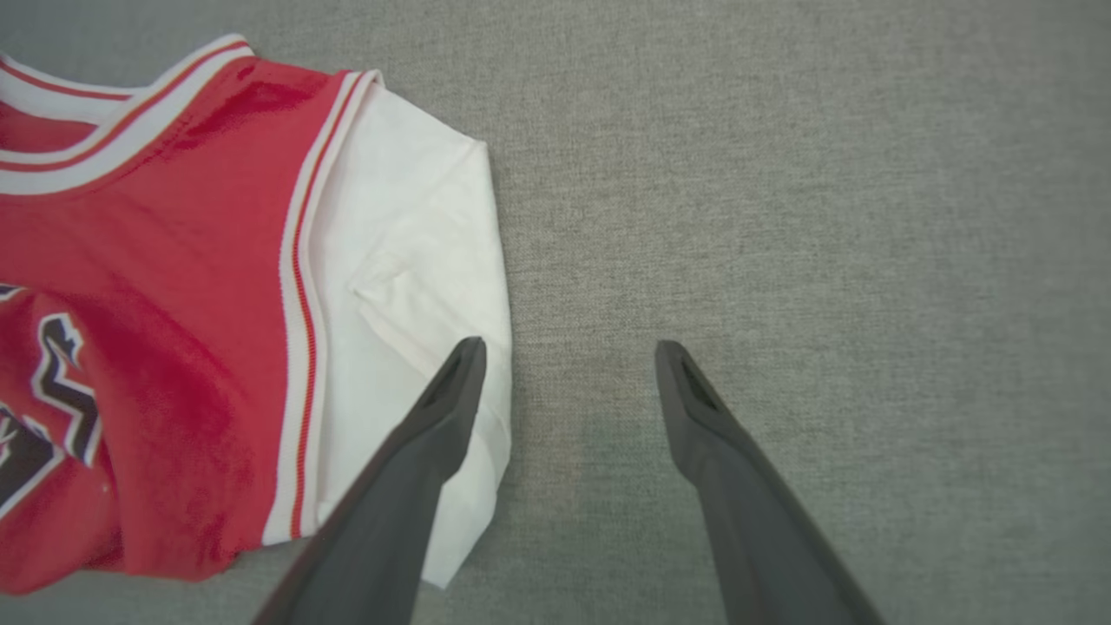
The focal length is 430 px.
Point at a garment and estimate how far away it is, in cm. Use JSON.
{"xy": [253, 270], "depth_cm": 14.8}
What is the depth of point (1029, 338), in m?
0.116
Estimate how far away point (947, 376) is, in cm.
11.8
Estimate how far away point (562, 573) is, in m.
0.127
